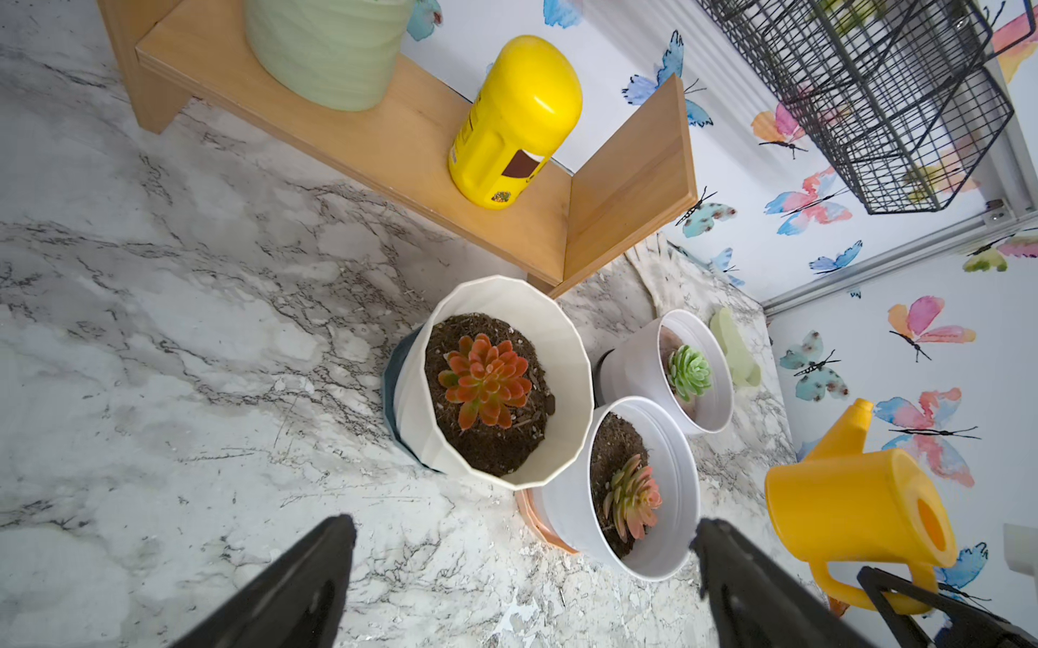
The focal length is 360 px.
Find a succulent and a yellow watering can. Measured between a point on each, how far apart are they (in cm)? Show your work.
Succulent: at (484, 381), depth ≈ 25.0 cm
Yellow watering can: at (856, 505), depth ≈ 32.2 cm
Gap across the image ≈ 34.1 cm
Depth gap = 32.2 − 25.0 = 7.2 cm
Distance = √(gap across the image² + depth gap²) = √(34.1² + 7.2²) = 34.9 cm
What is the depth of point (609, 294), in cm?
53.8
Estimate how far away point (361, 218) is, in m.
0.355
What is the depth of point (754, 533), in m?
0.557
